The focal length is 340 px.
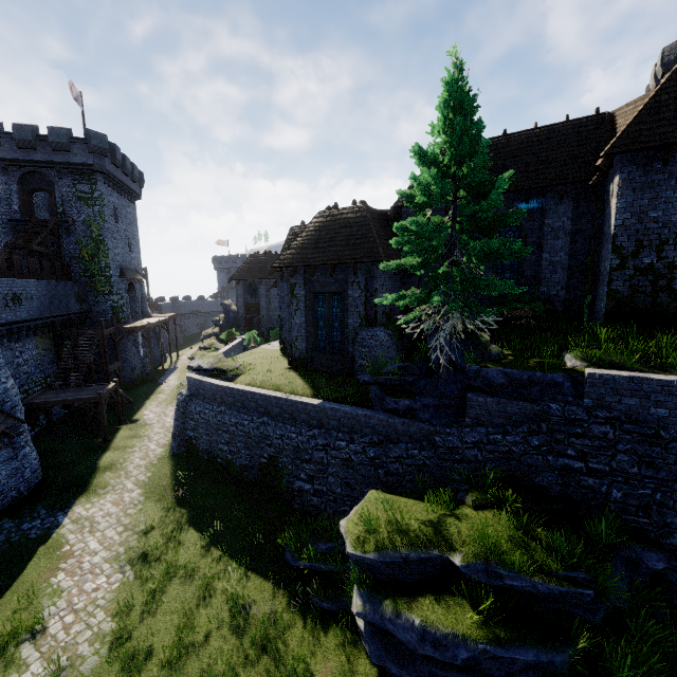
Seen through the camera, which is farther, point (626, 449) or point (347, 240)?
point (347, 240)

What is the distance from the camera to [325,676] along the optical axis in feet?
27.8

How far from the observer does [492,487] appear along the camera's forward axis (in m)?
9.56

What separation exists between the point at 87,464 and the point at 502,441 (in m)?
20.3

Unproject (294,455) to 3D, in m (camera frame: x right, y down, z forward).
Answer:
(-1.82, 4.85, 14.03)

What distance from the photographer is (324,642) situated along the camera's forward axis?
930cm

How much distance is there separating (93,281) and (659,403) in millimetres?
39209

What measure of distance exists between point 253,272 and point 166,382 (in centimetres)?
1618

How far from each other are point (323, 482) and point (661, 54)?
4257 centimetres

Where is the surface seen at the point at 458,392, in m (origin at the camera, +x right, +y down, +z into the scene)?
(4.10, 1.86, 11.55)

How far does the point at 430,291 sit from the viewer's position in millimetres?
10867

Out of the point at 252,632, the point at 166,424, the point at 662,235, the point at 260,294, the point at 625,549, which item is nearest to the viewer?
the point at 625,549

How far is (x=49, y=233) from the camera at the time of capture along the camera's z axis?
30438 mm

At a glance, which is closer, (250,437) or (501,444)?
(501,444)

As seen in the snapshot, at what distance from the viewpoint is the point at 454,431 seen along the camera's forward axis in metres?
11.0

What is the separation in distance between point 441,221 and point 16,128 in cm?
3717

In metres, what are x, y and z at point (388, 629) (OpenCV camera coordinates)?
(1.10, 6.37, 7.40)

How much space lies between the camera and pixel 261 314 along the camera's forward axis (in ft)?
135

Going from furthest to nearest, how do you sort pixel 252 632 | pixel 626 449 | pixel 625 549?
pixel 252 632 > pixel 626 449 > pixel 625 549

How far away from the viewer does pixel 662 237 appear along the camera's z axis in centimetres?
1121

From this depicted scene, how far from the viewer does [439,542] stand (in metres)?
8.12

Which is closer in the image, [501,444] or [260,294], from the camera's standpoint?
[501,444]

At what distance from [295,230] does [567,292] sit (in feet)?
56.1
